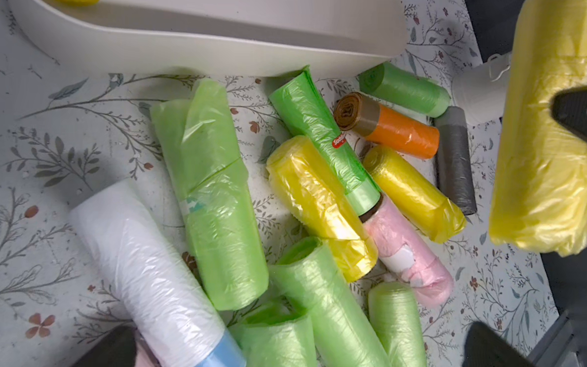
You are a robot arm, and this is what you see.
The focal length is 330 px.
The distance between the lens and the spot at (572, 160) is eighteen centimetres.
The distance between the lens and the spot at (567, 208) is eighteen centimetres.
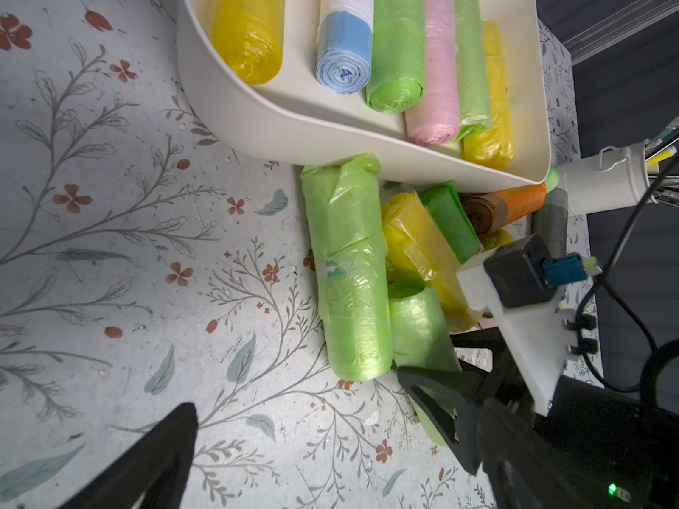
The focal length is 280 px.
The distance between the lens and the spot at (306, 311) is twenty-two centimetres.
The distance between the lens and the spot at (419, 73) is twenty-four centimetres.
